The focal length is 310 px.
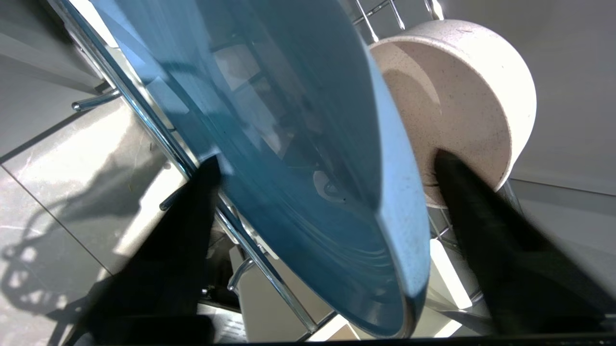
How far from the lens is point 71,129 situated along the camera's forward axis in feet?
2.095

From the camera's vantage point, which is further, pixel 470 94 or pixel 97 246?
pixel 97 246

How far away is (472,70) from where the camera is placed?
134 mm

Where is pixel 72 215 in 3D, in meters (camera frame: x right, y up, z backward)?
(-0.497, -0.083, -0.654)

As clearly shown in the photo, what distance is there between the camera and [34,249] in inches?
25.17

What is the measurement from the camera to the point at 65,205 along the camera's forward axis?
649 mm

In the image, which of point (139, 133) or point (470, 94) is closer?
point (470, 94)

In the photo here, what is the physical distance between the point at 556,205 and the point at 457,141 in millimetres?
194

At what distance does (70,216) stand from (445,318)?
74.0 cm

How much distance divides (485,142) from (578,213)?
0.197 meters

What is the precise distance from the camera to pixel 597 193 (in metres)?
0.256

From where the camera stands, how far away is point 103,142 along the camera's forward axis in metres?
0.657

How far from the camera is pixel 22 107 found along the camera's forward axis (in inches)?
23.98

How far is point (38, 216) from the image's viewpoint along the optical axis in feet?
2.090

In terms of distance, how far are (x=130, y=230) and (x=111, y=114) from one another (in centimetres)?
25.5

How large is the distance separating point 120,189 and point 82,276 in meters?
0.202

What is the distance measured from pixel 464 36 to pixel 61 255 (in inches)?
32.10

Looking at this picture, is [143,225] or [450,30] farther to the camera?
[143,225]

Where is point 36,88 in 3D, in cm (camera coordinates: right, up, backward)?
(-53.4, 17.2, -61.1)

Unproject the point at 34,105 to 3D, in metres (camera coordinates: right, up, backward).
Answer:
(-0.540, 0.140, -0.614)

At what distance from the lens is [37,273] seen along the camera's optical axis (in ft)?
2.110
